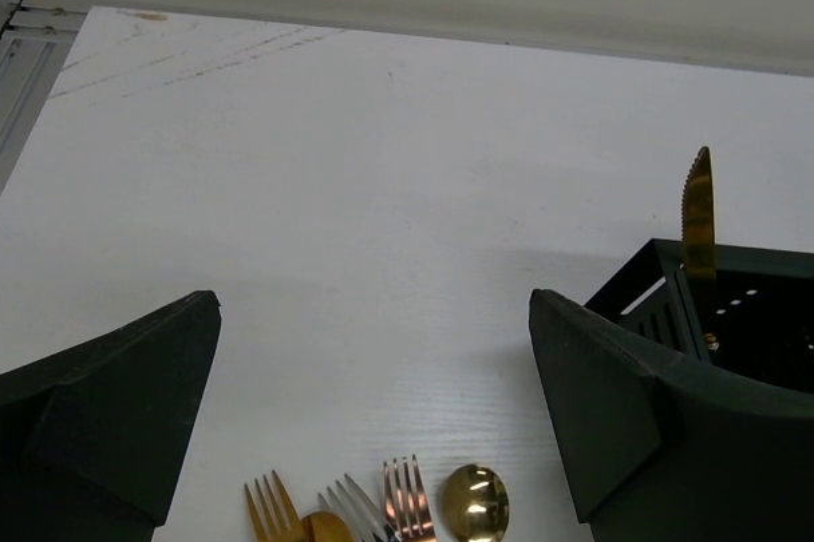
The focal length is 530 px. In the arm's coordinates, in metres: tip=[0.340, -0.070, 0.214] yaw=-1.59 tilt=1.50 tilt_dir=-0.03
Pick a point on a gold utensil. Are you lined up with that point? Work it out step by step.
Gold utensil: at (281, 537)
Going straight down, the gripper lands at: (339, 461)
Error right in the image ≈ -0.029 m
Error up in the image ≈ -0.042 m
Image right, in the arm's axes = (cos(yaw), sin(yaw)) = (cos(-1.59), sin(-1.59)) = (-0.019, -1.000)
Image up, in the arm's axes = (-sin(yaw), cos(yaw)) = (1.000, -0.019)
Move = error right · image right + error up · image up = -0.029 · (-0.019, -1.000) + (-0.042) · (1.000, -0.019) = (-0.041, 0.030) m
Target = tip + move = (0.340, -0.070) + (-0.041, 0.030) = (0.299, -0.040) m
Distance to move = √((-0.041)² + 0.030²) = 0.051 m
Lined up (within 0.02 m)? 0.051 ≥ 0.02, so no
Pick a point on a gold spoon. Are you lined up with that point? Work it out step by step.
Gold spoon: at (474, 498)
Going straight down, the gripper lands at: (339, 461)
Error right in the image ≈ 0.075 m
Error up in the image ≈ -0.023 m
Image right, in the arm's axes = (cos(yaw), sin(yaw)) = (cos(-1.59), sin(-1.59)) = (-0.019, -1.000)
Image up, in the arm's axes = (-sin(yaw), cos(yaw)) = (1.000, -0.019)
Move = error right · image right + error up · image up = 0.075 · (-0.019, -1.000) + (-0.023) · (1.000, -0.019) = (-0.024, -0.075) m
Target = tip + move = (0.340, -0.070) + (-0.024, -0.075) = (0.316, -0.145) m
Distance to move = √((-0.024)² + (-0.075)²) = 0.079 m
Lined up (within 0.02 m)? 0.079 ≥ 0.02, so no
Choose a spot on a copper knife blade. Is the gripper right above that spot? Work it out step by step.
Copper knife blade: at (698, 200)
Going straight down, the gripper lands at: (339, 461)
Error right in the image ≈ 0.153 m
Error up in the image ≈ 0.080 m
Image right, in the arm's axes = (cos(yaw), sin(yaw)) = (cos(-1.59), sin(-1.59)) = (-0.019, -1.000)
Image up, in the arm's axes = (-sin(yaw), cos(yaw)) = (1.000, -0.019)
Move = error right · image right + error up · image up = 0.153 · (-0.019, -1.000) + 0.080 · (1.000, -0.019) = (0.077, -0.155) m
Target = tip + move = (0.340, -0.070) + (0.077, -0.155) = (0.417, -0.225) m
Distance to move = √(0.077² + (-0.155)²) = 0.173 m
Lined up (within 0.02 m)? 0.173 ≥ 0.02, so no
